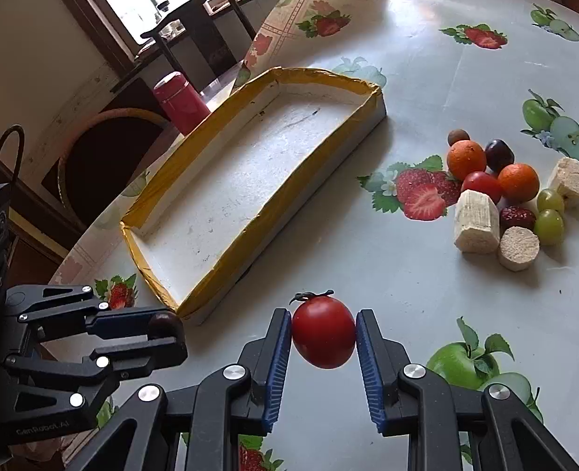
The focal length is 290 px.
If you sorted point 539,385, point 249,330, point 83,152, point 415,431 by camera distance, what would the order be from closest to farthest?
point 415,431 → point 539,385 → point 249,330 → point 83,152

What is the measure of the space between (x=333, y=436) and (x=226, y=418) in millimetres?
126

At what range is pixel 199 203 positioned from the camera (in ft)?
1.10

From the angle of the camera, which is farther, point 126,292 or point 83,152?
point 83,152

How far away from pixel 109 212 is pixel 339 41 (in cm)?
42.9

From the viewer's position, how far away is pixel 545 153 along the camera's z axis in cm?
18.0

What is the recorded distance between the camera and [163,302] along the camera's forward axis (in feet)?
0.75

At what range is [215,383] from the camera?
0.248ft

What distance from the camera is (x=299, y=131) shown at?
331 mm

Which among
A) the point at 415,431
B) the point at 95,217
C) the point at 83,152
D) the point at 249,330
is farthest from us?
the point at 95,217

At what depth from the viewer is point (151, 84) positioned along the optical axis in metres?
1.11

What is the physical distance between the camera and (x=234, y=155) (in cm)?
35.9

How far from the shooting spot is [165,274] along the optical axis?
0.30 m

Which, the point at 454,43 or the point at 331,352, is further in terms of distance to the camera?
the point at 454,43

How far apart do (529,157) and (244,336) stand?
295mm

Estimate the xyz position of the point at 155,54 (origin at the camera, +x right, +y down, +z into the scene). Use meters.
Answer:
(-0.629, -0.814, 1.016)

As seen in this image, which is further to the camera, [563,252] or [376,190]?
[376,190]

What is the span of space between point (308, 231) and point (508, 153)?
7.48 inches

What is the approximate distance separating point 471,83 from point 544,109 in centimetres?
8.8

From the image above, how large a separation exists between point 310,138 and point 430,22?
0.27 meters

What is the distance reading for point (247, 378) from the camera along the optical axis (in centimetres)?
7.9

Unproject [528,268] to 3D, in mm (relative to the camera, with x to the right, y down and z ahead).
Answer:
(165, 22, 149)

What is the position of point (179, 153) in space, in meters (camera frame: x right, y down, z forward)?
(-0.145, -0.106, 0.347)
